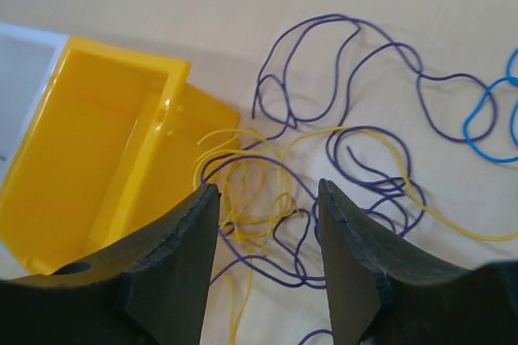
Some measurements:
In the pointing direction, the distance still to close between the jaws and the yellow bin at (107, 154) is 118 mm.
